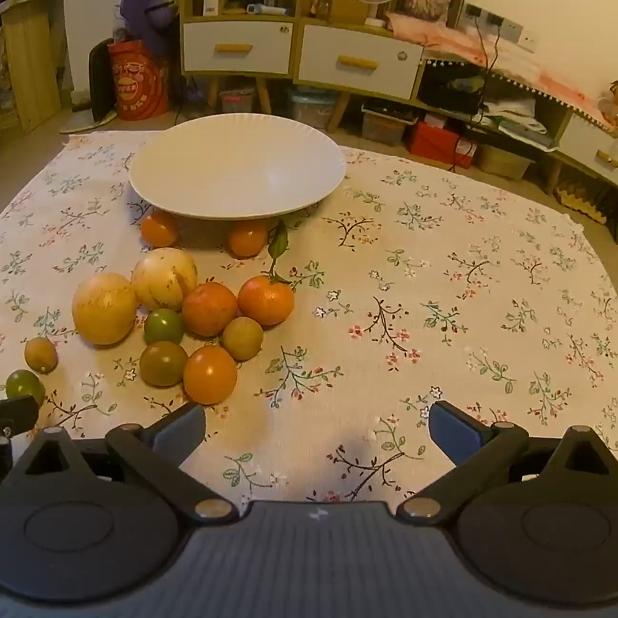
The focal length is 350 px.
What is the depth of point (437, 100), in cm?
89.5
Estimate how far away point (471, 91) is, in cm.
83.4
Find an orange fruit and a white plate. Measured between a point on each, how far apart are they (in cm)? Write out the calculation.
Orange fruit: pixel (210, 374), depth: about 19.7 cm
White plate: pixel (226, 166), depth: about 34.7 cm
Difference across the image: about 20.2 cm
Depth difference = 34.7 - 19.7 = 15.0 cm
Distance = sqrt(difference across the image^2 + depth difference^2) = sqrt(20.2^2 + 15.0^2) = 25.2 cm
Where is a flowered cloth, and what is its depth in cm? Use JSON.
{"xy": [434, 284], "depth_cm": 28.5}
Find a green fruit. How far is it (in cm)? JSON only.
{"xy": [162, 361], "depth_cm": 20.0}
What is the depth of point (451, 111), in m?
0.912
